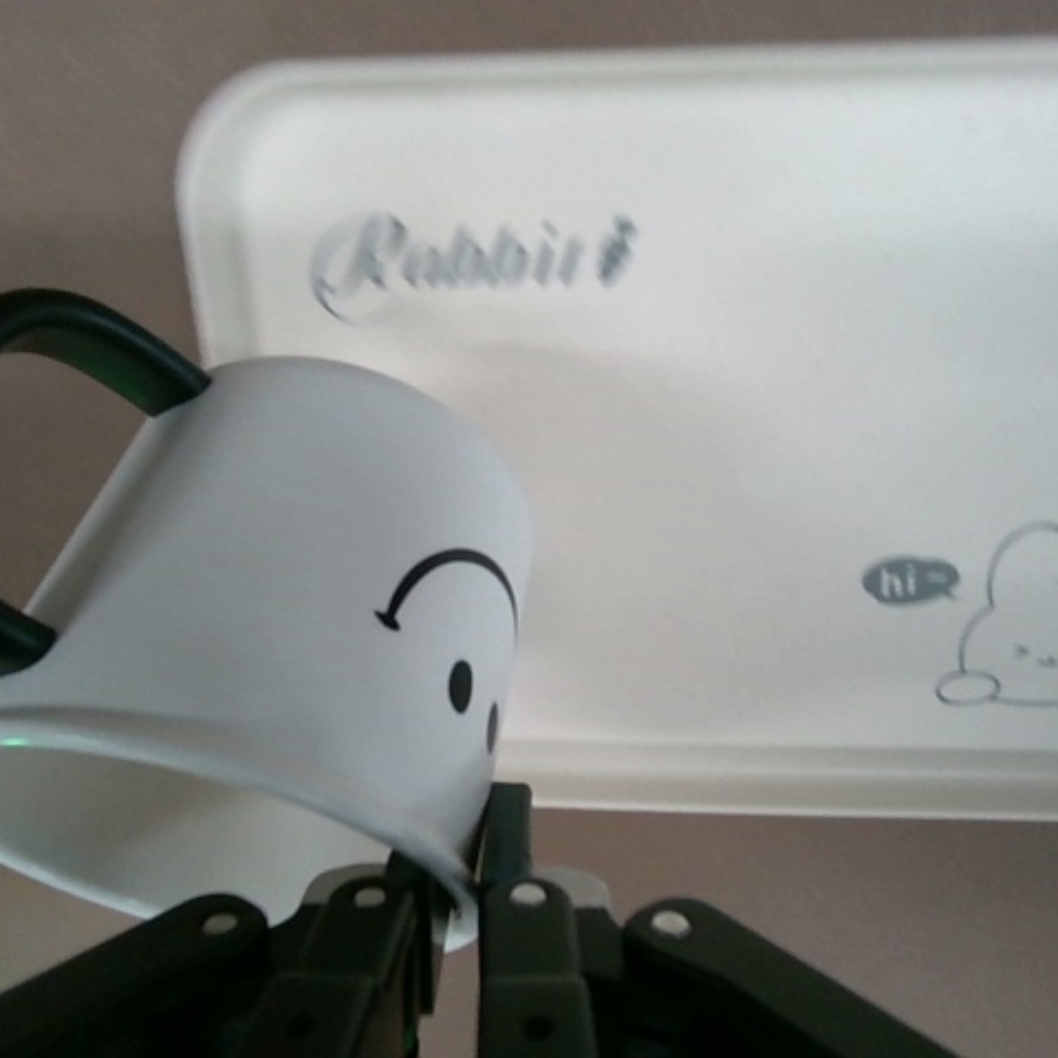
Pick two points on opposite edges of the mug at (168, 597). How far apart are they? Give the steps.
Actual size ≈ 10.2 cm
Edge pixels: (122, 909), (202, 370)
Apparent size = √((202 − 122)² + (909 − 370)²) = 545 px
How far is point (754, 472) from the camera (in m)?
0.245
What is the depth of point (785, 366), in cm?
23.2
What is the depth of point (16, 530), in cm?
27.2
